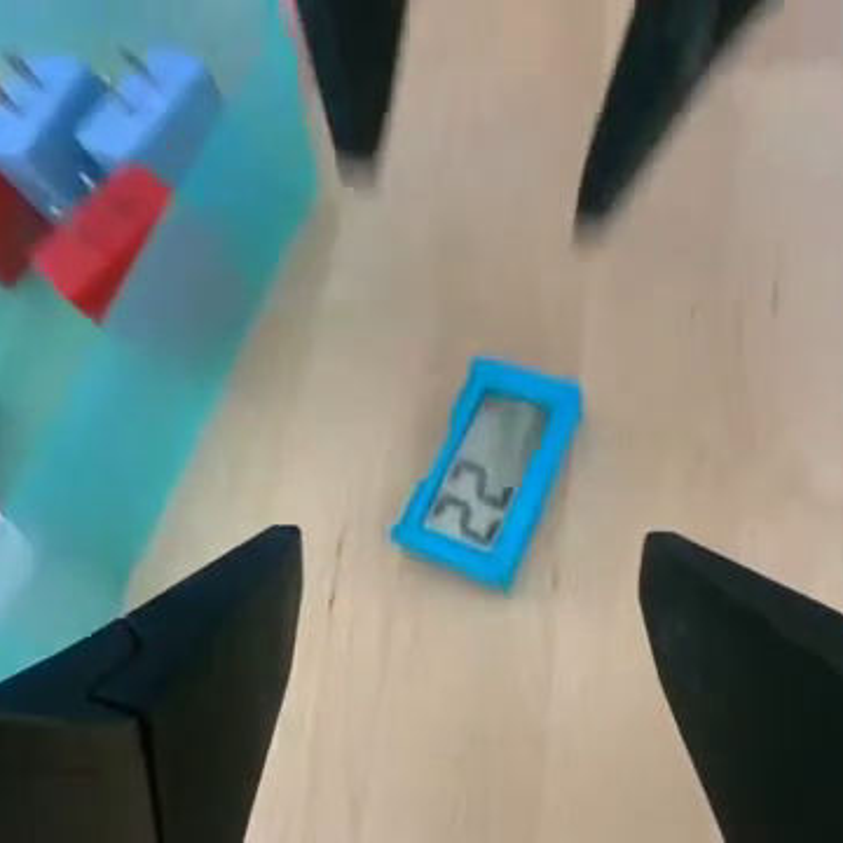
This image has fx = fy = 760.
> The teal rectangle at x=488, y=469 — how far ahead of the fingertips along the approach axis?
0.106 metres.
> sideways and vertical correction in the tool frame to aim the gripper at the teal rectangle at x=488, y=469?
Right 0.016 metres / down 0.031 metres.
